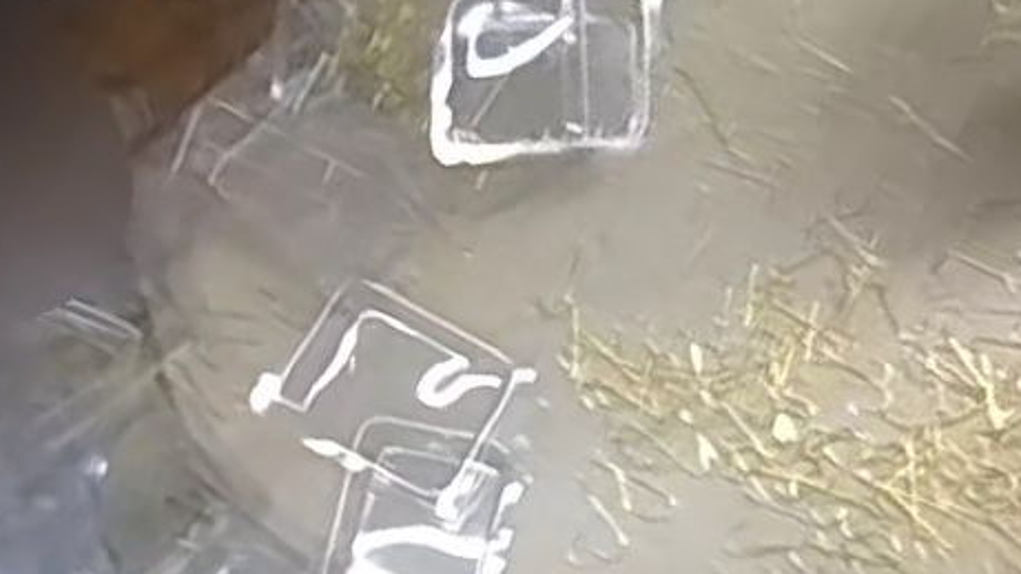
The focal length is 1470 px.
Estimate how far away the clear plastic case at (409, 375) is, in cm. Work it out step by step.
Edges: (301, 337), (504, 449)
True size ≈ 9.0 cm
Size in the image = √((504 − 301)² + (449 − 337)²) = 232 px
Depth = focal length × true size / size in the image = 1470 × 9.0 / 232 = 57.0 cm
